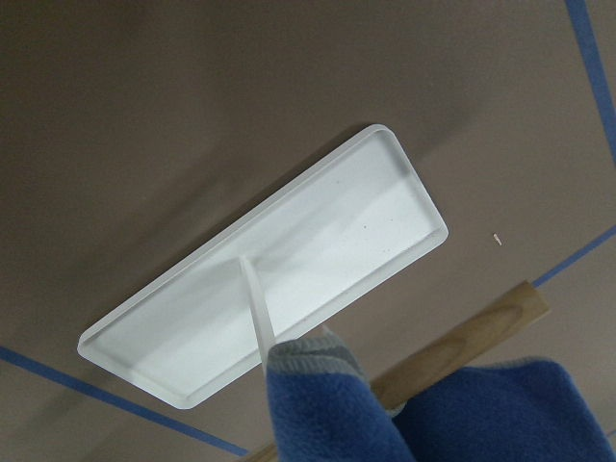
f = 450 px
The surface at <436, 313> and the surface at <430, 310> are 8 millimetres apart.
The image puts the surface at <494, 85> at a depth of 265 millimetres.
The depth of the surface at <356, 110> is 253 millimetres.
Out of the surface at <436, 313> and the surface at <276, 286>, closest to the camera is the surface at <276, 286>.
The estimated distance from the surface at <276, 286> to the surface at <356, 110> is 131 millimetres.
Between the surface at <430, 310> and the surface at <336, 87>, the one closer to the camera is the surface at <336, 87>.
